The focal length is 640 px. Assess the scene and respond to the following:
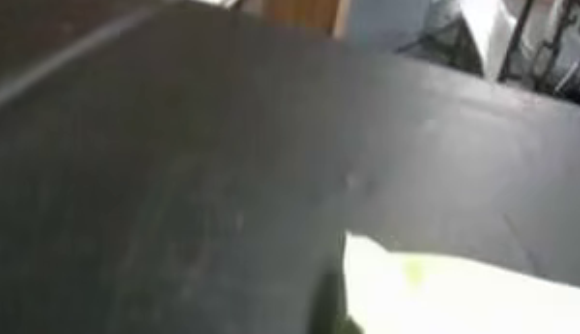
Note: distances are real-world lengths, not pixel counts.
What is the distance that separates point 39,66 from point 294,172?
18.6 cm

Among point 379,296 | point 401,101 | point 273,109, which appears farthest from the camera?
point 401,101

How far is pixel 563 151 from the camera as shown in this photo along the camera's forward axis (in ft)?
1.65

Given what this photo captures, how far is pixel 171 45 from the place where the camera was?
1.714 feet

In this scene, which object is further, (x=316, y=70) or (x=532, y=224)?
(x=316, y=70)

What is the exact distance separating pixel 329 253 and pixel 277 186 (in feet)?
0.21

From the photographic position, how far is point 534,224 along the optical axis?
15.12 inches

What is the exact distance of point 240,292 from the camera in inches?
10.69

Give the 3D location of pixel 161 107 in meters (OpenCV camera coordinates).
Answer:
(-0.080, -0.037, 0.420)

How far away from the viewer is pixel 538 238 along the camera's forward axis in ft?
1.22

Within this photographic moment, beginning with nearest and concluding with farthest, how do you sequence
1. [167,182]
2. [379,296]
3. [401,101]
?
[379,296] < [167,182] < [401,101]

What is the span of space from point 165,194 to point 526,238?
0.689ft

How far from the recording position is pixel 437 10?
395.8 centimetres

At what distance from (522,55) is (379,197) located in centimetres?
329.8

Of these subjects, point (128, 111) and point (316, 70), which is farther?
point (316, 70)

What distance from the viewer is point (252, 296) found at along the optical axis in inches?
10.69

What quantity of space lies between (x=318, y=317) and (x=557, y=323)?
11.3 centimetres

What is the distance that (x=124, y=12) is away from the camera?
56.8 centimetres

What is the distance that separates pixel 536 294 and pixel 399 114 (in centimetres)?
22.8

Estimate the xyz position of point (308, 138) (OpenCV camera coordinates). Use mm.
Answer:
(13, -18, 424)

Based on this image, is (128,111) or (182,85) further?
(182,85)

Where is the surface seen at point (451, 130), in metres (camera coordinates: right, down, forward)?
(0.126, -0.029, 0.490)

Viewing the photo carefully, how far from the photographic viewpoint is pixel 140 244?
0.29 meters
